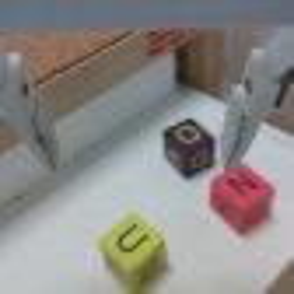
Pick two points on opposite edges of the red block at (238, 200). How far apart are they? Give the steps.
Actual size ≈ 4.0 cm
Opposite edges: (223, 216), (260, 179)
Size in pixels = sqrt((260 - 223)^2 + (216 - 179)^2) = 52 px
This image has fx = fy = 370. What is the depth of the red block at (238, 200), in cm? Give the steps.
Depth = focal length * actual size / size in pixels = 370 * 4.0 / 52 = 28.5 cm
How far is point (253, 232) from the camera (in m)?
0.291
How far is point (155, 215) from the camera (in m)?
0.309
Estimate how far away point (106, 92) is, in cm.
35.8
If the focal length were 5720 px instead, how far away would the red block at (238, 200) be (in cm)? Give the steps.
Depth = focal length * actual size / size in pixels = 5720 * 4.0 / 52 = 440.0 cm
